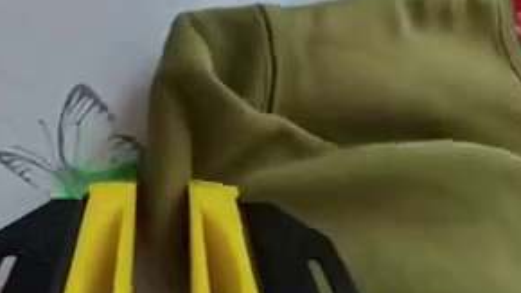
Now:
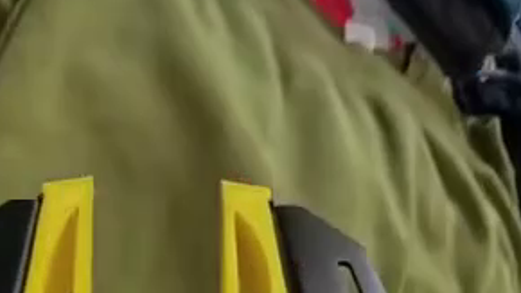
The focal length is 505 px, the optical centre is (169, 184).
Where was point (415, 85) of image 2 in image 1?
out of view
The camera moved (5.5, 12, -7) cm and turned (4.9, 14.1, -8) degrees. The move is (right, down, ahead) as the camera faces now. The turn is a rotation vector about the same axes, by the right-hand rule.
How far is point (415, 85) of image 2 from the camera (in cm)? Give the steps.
Same point in image 1: out of view, so can't triangulate
Depth ~ 49.1 cm
